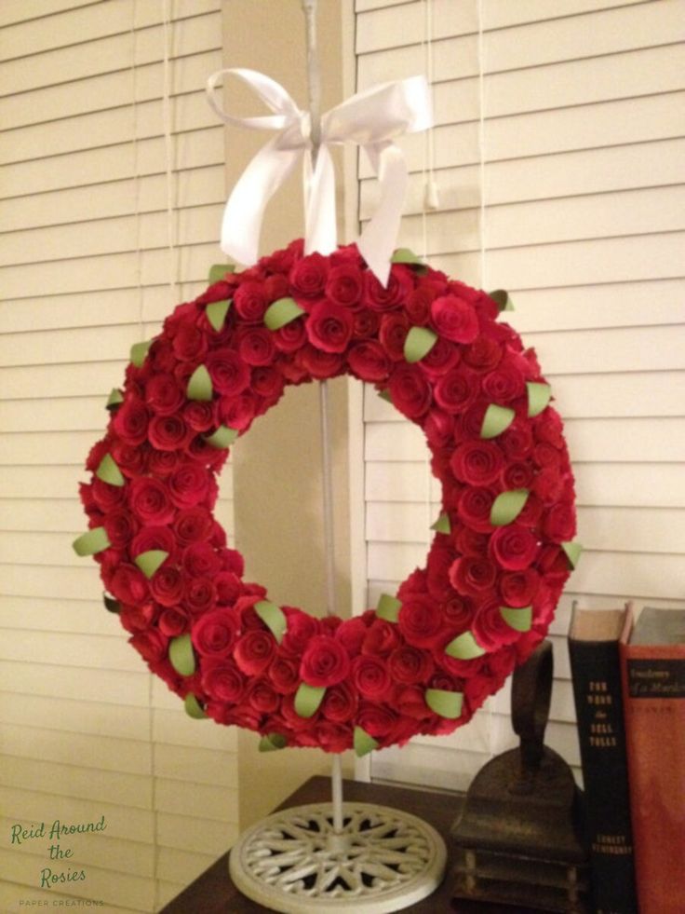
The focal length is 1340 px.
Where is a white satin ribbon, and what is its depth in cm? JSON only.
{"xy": [294, 138], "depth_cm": 99.6}
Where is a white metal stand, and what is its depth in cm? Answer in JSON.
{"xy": [333, 828], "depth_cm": 101.4}
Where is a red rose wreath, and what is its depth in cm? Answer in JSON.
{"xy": [469, 461], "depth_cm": 91.1}
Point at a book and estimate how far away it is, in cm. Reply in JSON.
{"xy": [602, 752], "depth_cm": 89.3}
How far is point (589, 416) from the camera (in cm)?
107.0
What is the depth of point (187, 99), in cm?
123.6
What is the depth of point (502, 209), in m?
1.092
